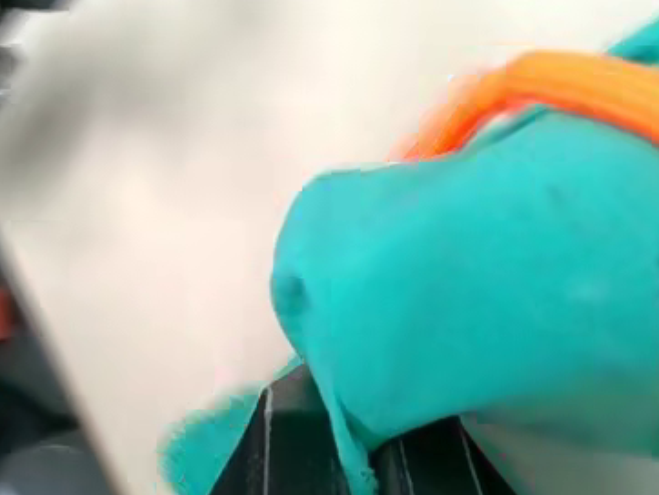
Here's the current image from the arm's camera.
depth from camera for point column 628, row 115
1. 6.3 cm
2. 4.3 cm

1. 6.3 cm

distance camera point column 497, row 333
1. 6.3 cm
2. 9.5 cm
3. 4.1 cm

1. 6.3 cm

Estimate depth: point column 501, row 226.
1. 3.5 cm
2. 6.4 cm

2. 6.4 cm

What's the as-the-crow-flies distance from point column 466, row 390 to point column 501, row 226?
1. 2.6 cm
2. 1.5 cm
3. 4.5 cm
4. 7.9 cm

2. 1.5 cm

Point column 596, row 242 is how far from the camera?
1. 8.6 cm
2. 4.4 cm
3. 12.1 cm
4. 6.1 cm

4. 6.1 cm

